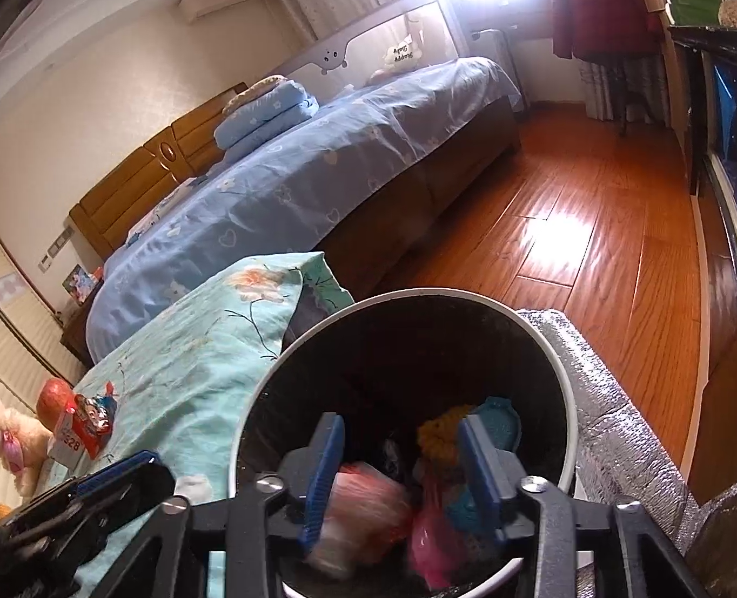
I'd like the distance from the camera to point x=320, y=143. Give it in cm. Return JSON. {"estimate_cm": 73.3}
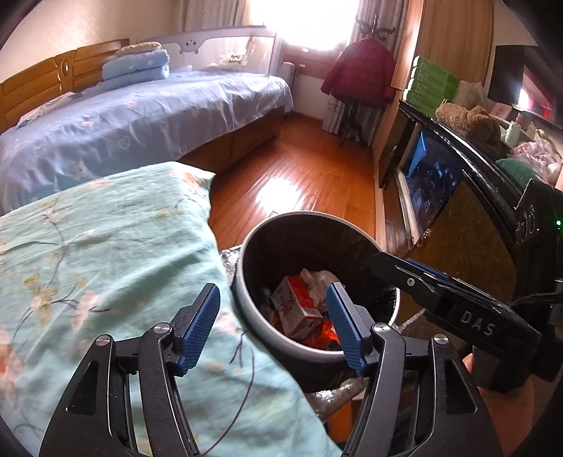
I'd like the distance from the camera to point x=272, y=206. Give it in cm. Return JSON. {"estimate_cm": 104.8}
